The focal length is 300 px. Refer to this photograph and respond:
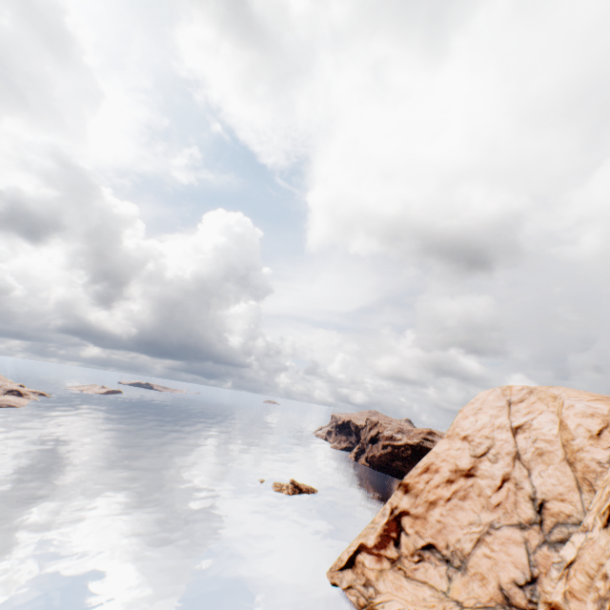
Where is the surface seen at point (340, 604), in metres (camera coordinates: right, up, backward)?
(3.99, -33.45, -34.03)

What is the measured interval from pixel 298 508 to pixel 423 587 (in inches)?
1113

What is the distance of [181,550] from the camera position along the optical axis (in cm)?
3931

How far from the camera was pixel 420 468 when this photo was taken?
1822 inches

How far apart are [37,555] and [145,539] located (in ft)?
36.7

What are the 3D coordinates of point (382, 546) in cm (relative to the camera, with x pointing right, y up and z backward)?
(1022, -3179, -4012)

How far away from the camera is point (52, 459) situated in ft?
207

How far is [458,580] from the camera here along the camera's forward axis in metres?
33.6

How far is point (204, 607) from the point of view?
30484 millimetres

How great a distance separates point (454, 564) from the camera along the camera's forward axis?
115 ft

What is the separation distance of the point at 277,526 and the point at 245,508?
7.94 meters

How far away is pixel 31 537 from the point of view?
121 feet

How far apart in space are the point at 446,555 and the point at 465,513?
17.4 ft

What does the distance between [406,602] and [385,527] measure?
9770mm

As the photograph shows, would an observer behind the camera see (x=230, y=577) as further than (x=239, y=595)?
Yes

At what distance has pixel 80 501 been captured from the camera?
47.6 metres

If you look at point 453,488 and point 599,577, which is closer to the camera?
point 599,577

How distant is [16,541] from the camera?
1406 inches

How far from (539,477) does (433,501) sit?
14518 millimetres

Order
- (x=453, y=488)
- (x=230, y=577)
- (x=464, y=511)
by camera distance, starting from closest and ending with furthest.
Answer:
(x=230, y=577) < (x=464, y=511) < (x=453, y=488)

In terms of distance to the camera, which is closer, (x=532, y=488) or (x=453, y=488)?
(x=532, y=488)

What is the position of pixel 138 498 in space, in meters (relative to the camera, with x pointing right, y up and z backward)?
(-28.25, -32.95, -51.81)

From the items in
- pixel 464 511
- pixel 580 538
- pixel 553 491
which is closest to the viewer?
pixel 580 538
